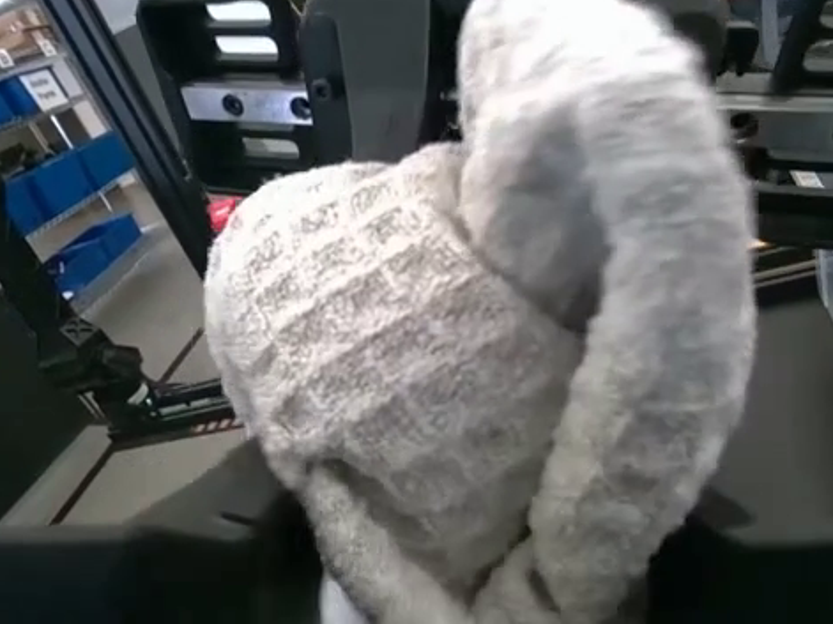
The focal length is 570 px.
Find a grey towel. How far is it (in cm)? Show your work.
Position in the image: (480, 297)
Edges: (378, 165), (687, 510)
Size in pixels = √((687 - 378)² + (510 - 165)²) = 463 px
Actual size ≈ 5.6 cm
Depth = focal length × actual size / size in pixels = 570 × 5.6 / 463 = 6.9 cm
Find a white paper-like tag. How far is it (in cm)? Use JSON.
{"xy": [39, 82], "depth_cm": 349.4}
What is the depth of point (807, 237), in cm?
13.7
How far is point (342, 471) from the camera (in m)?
0.071
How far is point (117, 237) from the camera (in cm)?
401.6
